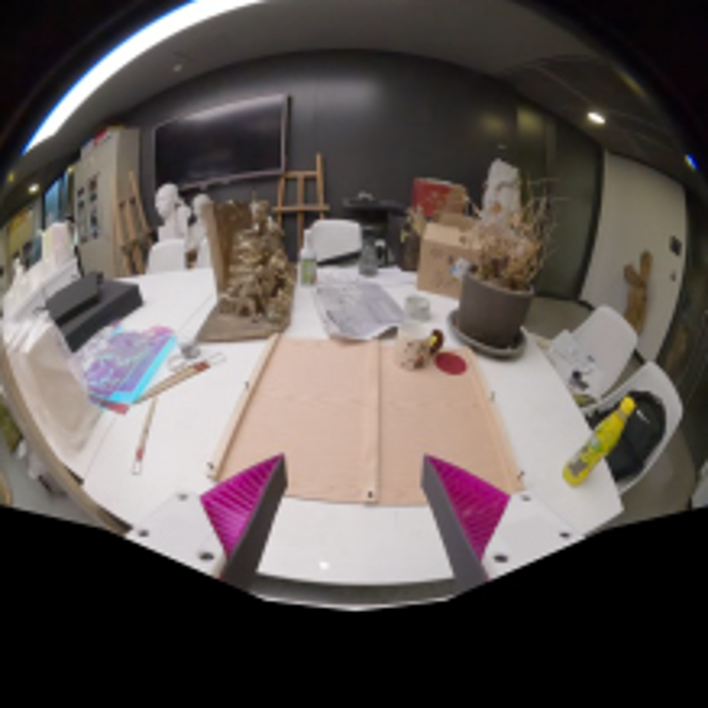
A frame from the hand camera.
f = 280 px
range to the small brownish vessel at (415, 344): 65.9 centimeters
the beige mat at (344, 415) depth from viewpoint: 57.1 centimeters
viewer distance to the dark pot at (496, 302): 68.5 centimeters
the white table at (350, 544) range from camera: 35.8 centimeters
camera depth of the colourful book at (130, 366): 59.8 centimeters
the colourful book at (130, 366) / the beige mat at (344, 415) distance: 60.6 centimeters
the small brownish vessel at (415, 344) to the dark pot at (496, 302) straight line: 26.5 centimeters
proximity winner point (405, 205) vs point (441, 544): Point (441, 544)
